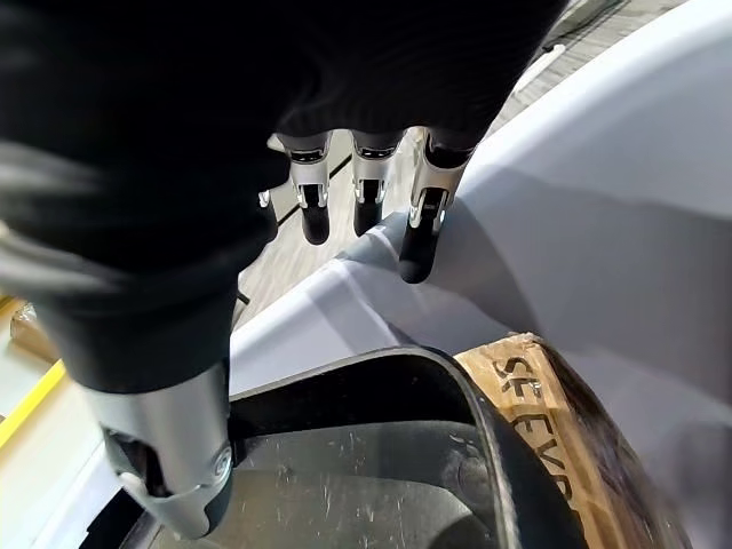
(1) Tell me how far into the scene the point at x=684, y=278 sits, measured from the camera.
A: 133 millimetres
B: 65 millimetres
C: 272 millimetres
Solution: A: 133 millimetres
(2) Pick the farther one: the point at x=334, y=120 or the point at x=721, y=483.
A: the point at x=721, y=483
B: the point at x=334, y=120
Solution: A: the point at x=721, y=483
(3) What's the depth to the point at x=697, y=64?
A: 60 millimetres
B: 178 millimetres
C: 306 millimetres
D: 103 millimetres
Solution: D: 103 millimetres
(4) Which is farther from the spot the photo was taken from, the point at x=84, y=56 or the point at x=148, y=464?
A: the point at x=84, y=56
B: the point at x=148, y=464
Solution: B: the point at x=148, y=464
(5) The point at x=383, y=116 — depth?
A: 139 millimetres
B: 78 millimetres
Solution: B: 78 millimetres
